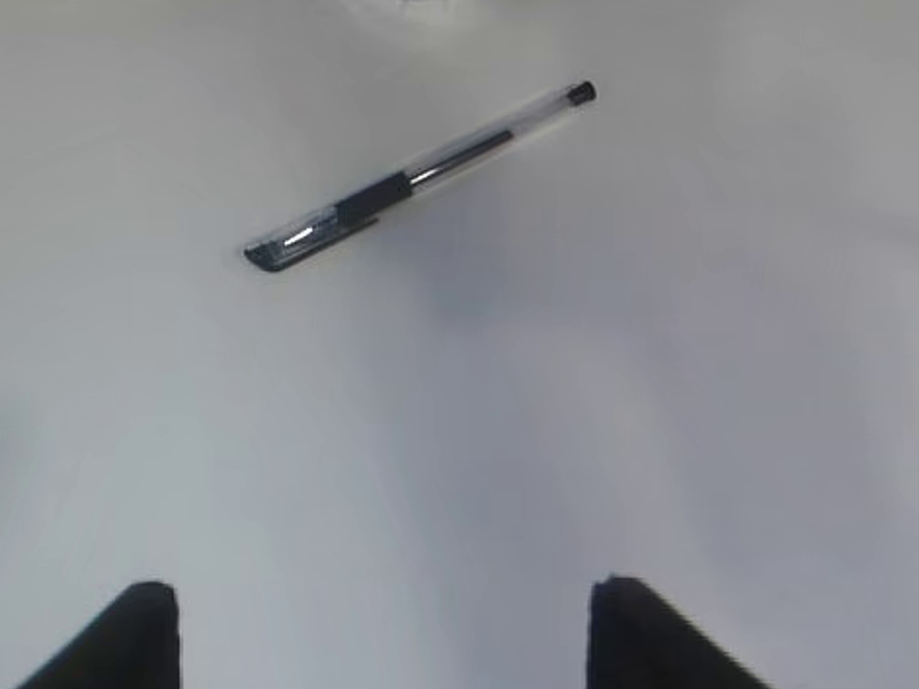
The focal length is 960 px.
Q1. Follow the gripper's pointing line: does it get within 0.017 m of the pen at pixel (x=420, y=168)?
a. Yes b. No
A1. b

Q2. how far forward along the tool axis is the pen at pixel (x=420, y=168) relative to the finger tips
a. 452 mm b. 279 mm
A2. b

